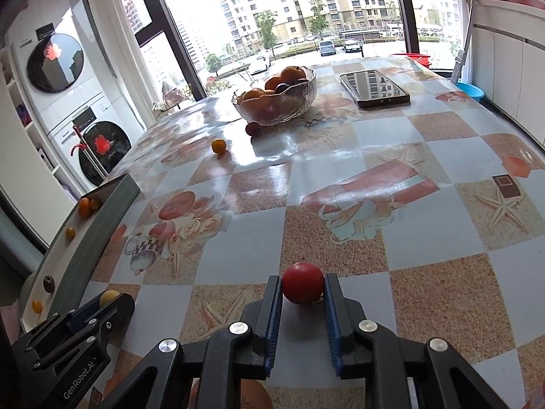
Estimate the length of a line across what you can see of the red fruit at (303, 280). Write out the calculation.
Actual size ≈ 2.2 cm
Edges: (303, 262), (303, 304)
Size in pixels = 304 - 262 = 42 px
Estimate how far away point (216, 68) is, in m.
2.206
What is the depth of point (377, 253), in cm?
13.5
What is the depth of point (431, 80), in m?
0.295
